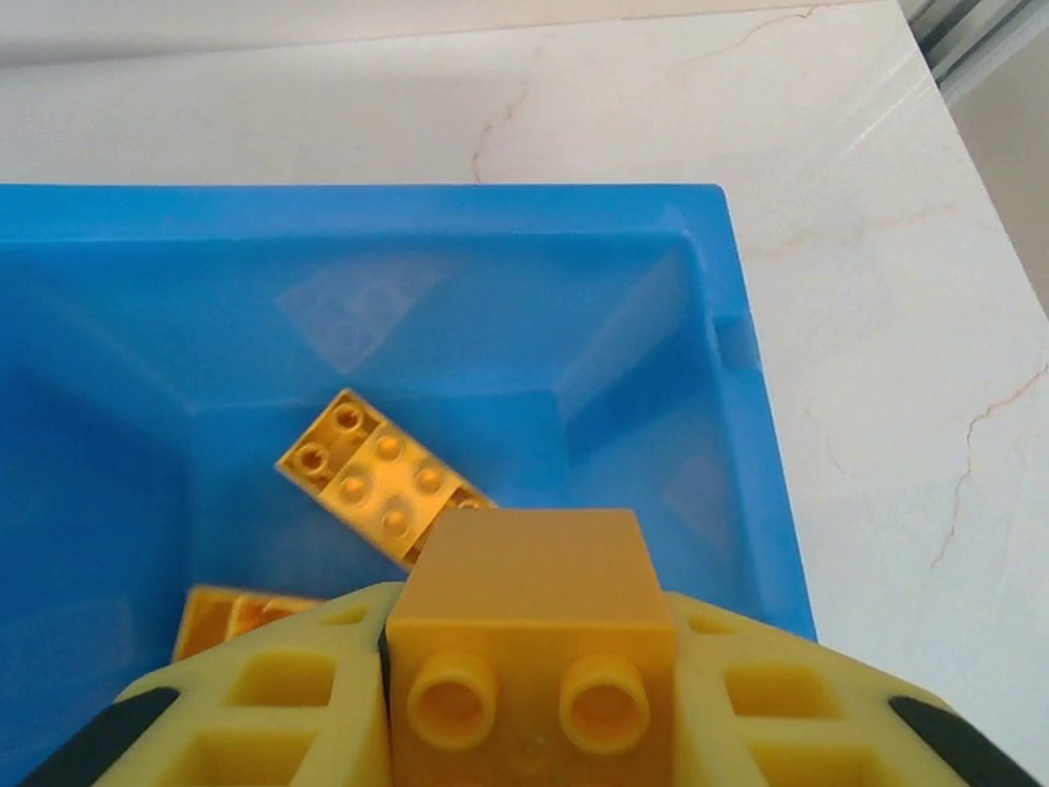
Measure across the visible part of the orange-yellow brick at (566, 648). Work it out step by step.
Physical size ≈ 3.1 cm
Edges: (390, 648), (674, 648)
Size in pixels = 674 − 390 = 284 px
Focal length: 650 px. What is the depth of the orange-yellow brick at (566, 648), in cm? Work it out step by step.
Distance from the camera = focal length × physical size ÷ size in pixels = 650 × 3.1 ÷ 284 = 7.1 cm
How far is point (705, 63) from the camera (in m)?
0.296
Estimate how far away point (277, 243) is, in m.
0.121
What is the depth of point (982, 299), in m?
0.291
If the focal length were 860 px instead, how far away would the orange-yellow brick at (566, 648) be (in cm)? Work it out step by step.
Distance from the camera = focal length × physical size ÷ size in pixels = 860 × 3.1 ÷ 284 = 9.4 cm
